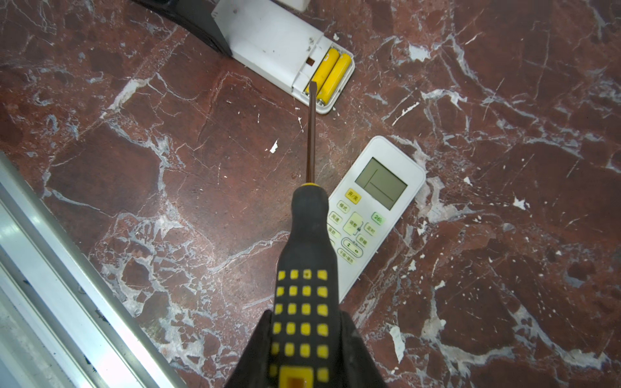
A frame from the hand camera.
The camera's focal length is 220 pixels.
### how far away is the screwdriver at [306, 295] from the camera in this shot
Use centimeters.
7.0 cm

### Can you tell if point [355, 170] is more than 10 cm away from the camera?
yes

### Estimate the true distance between point [544, 61] and point [410, 136]. Use centimeters.
14.5 cm

### How far off is point [128, 147] from the screwdriver at [306, 295]? Use centimeters.
21.1 cm

### How far does the camera sit from point [103, 128]? Use centimeters.
19.6 cm

### Taking depth into account, what's the distance between point [355, 170] and point [103, 128]? Use centimeters.
22.5 cm

